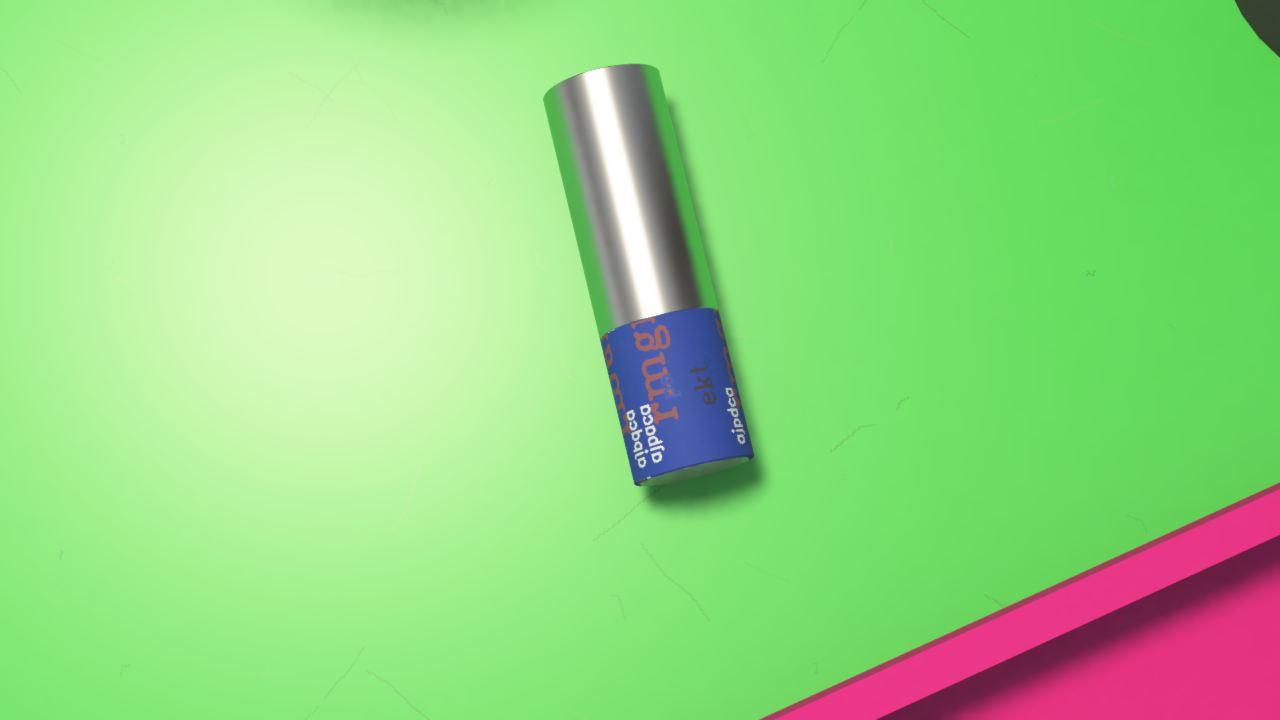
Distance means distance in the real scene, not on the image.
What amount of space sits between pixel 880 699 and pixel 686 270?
0.254ft

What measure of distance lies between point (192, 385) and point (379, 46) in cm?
7.0

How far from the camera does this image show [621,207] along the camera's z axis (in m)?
0.337

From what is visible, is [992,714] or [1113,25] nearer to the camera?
[992,714]

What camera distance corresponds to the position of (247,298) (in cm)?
35.5

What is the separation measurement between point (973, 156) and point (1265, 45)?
0.057 meters

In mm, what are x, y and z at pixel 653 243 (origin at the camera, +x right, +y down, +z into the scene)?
(2, -20, 335)

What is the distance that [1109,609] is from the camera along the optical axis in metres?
0.322

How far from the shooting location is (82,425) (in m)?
0.351

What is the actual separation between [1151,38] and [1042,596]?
0.107m

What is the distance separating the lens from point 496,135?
14.17 inches

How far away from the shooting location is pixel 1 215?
14.07 inches

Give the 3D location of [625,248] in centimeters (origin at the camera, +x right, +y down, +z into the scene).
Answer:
(-0.2, -1.9, 33.6)

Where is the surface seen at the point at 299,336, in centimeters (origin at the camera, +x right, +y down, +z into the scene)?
(-6.0, -0.4, 35.4)

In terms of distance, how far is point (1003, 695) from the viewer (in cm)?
34.1

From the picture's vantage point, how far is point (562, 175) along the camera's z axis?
1.135 ft

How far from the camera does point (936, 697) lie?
34.1 cm

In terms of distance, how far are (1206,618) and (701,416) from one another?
3.72 inches

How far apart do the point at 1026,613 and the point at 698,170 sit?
0.322 feet
